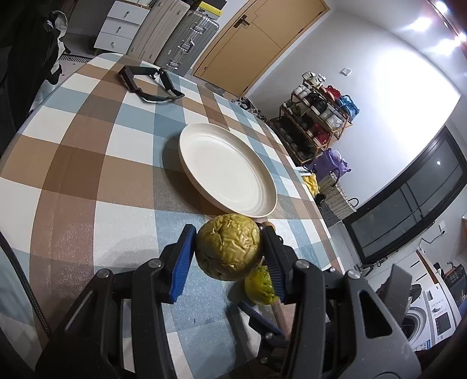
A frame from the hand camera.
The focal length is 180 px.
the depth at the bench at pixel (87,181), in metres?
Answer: 0.14 metres.
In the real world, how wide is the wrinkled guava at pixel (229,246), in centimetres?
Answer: 4 centimetres.
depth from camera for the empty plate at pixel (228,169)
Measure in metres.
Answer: 0.32 metres.
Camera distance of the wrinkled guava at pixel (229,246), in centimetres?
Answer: 10 centimetres.
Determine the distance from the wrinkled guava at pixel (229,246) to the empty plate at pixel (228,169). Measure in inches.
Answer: 9 inches.
